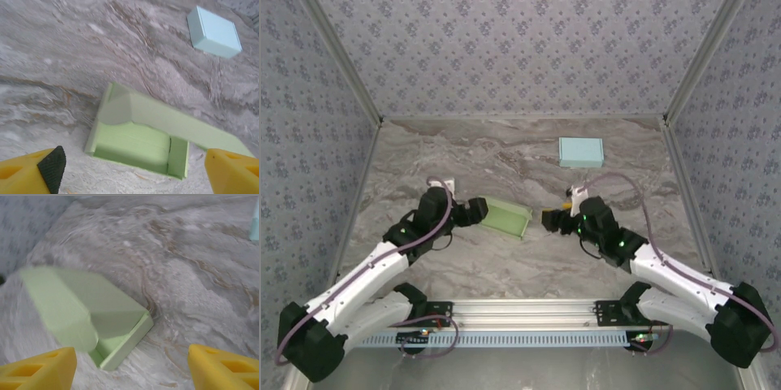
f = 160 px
What's the left-right separation from the fingertips to the lid at pixel x=77, y=301, in centimetres? Write numbers in words.
Left: six centimetres.

Is 6 centimetres more than the distance from the fingertips to the tray at pixel x=125, y=343? Write 1 for yes and 0 for no.
0

Given the gripper's current pointing direction, how far ahead of the fingertips is the lid at pixel x=77, y=301, in centimetres? Write numbers in words.
Nine centimetres.

